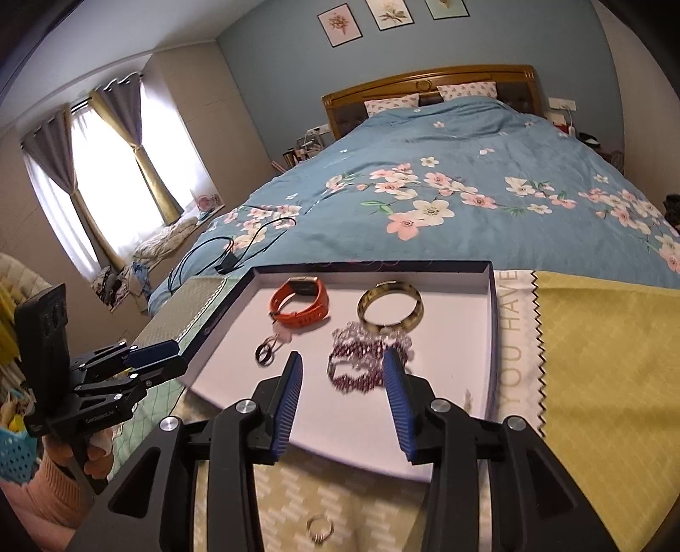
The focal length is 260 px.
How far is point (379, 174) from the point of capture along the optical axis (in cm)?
67.3

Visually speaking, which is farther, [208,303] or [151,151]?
[151,151]

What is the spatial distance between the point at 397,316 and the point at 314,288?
0.100 meters

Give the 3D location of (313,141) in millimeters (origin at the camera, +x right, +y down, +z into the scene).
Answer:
(-268, -1492, 2225)

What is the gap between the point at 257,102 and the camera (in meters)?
2.127

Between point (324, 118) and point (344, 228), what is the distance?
217.7 cm

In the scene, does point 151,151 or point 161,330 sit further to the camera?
point 151,151

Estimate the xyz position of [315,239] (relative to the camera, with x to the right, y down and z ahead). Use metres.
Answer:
(-0.053, -0.112, 0.529)

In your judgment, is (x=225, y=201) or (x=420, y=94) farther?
(x=225, y=201)

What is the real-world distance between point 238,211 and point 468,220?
3.167 ft

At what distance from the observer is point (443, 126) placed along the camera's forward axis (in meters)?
1.187

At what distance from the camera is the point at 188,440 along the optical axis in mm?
64

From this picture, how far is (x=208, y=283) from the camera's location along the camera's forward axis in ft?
1.435

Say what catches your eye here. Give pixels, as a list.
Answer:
- yellow cloth (604, 361)
- silver ring (320, 529)
- bead bracelet (361, 365)

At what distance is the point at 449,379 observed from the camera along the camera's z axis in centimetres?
17.5

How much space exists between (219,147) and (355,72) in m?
1.454

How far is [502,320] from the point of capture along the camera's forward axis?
19.4 cm

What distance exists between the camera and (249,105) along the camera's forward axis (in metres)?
2.186
